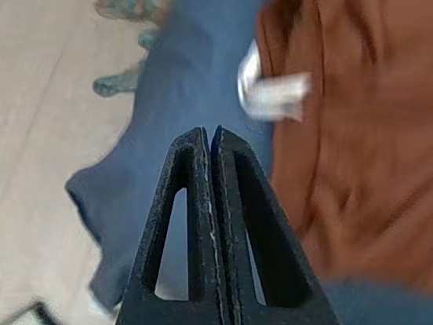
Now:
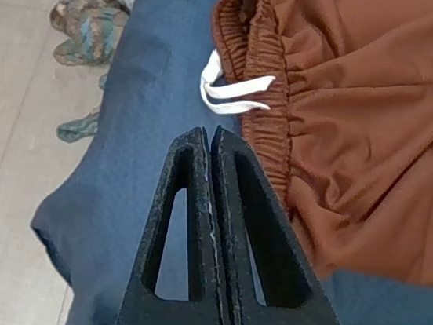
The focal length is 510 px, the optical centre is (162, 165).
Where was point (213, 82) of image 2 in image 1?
[251, 78]
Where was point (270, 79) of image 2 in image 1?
[306, 77]
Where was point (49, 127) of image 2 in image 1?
[86, 80]
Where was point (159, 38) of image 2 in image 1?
[203, 26]
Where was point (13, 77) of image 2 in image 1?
[54, 27]
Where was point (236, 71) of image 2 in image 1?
[274, 70]
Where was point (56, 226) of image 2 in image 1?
[89, 196]
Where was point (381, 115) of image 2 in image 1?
[411, 127]
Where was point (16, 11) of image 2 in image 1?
out of view
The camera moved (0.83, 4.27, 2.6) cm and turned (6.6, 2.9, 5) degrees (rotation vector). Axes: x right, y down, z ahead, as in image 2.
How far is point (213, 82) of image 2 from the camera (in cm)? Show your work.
Match in image 1: (251, 78)
Lens distortion: small
Corrected for the turn = (251, 78) rotated by (-6.6, -2.9, -5) degrees = (218, 132)
Shift in y = 132 − 82 = 50 px
Pixels from centre = 132 − 165 = -33 px
Depth = (focal length × move down − pixels from centre × move ahead) / shift = (510 × 4.27 − (-33) × 2.6) / 50 = (2177.7 − (-85.8)) / 50 = 2263.5 / 50 = 45.3 cm
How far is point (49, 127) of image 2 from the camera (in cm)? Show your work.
Match in image 1: (86, 80)
Lens distortion: small
Corrected for the turn = (86, 80) rotated by (-6.6, -2.9, -5) degrees = (56, 147)
Shift in y = 147 − 127 = 20 px
Pixels from centre = 147 − 165 = -18 px
Depth = (focal length × move down − pixels from centre × move ahead) / shift = (510 × 4.27 − (-18) × 2.6) / 20 = (2177.7 − (-46.8)) / 20 = 2224.5 / 20 = 111.2 cm
